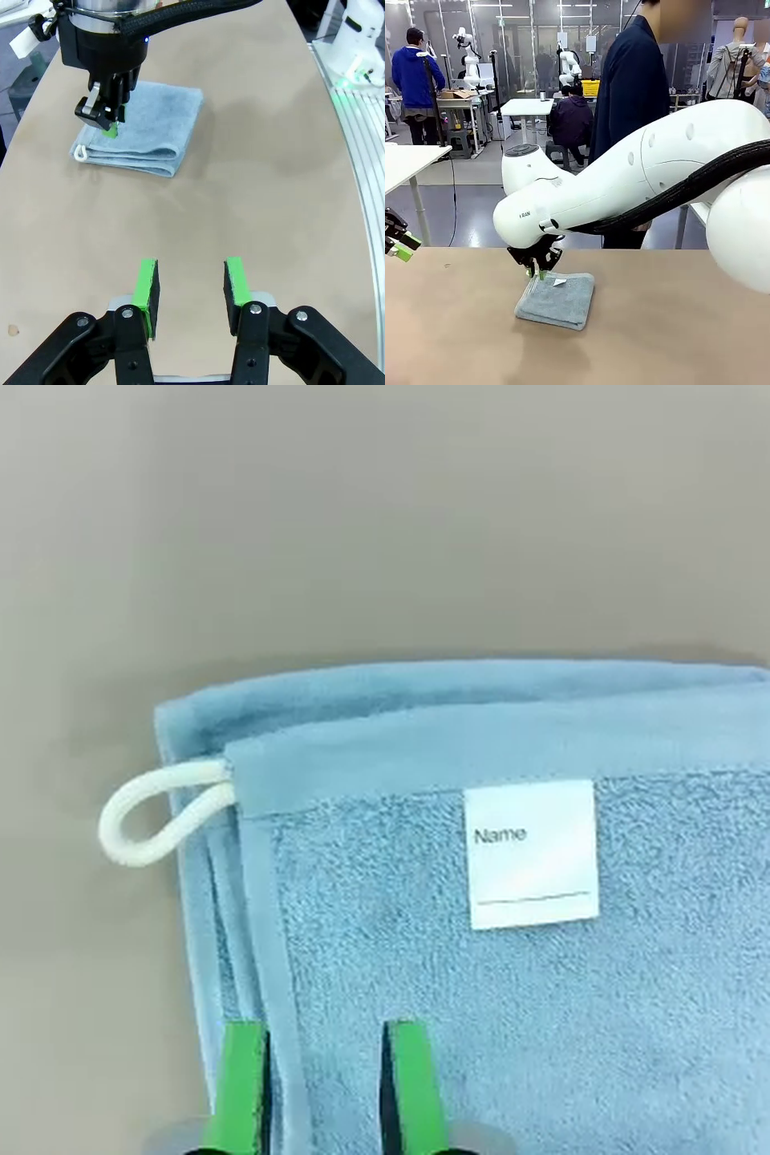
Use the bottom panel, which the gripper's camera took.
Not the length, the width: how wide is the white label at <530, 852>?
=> ~0.031m
